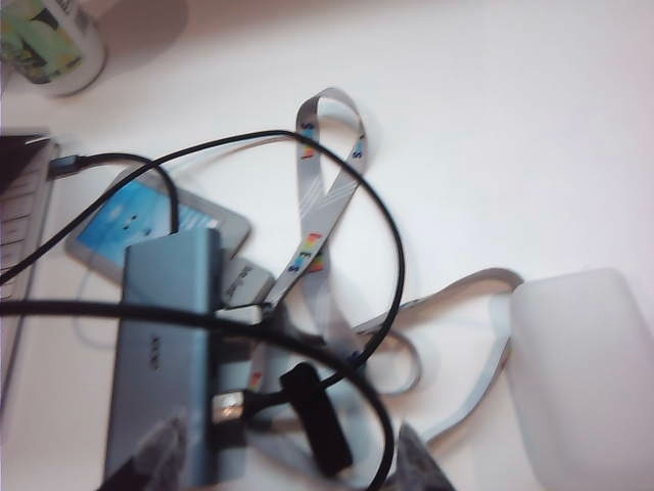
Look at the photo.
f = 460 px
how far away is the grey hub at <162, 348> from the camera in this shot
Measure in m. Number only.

0.223

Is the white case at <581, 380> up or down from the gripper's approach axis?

down

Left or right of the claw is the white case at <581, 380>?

right

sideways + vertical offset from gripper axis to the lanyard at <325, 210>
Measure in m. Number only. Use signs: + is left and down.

-0.001, 0.039

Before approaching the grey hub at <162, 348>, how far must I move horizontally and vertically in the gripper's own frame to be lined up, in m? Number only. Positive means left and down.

0.075, 0.078

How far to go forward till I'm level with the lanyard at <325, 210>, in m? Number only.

0.172

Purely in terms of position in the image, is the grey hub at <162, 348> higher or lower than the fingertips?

higher

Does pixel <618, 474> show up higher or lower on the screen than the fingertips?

lower

